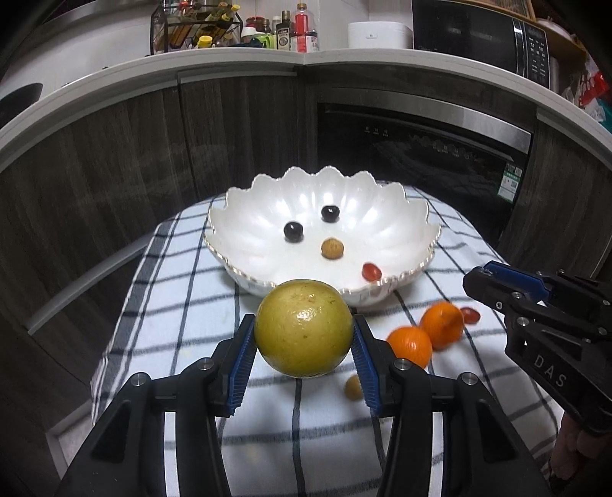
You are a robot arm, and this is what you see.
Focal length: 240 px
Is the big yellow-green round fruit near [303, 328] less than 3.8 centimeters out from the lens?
No.
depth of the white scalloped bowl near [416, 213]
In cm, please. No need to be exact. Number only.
29
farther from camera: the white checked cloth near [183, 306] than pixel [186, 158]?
No.
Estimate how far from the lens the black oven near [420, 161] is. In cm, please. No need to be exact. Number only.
50
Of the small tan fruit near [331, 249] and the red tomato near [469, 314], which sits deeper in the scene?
small tan fruit
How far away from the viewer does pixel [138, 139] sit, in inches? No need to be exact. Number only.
13
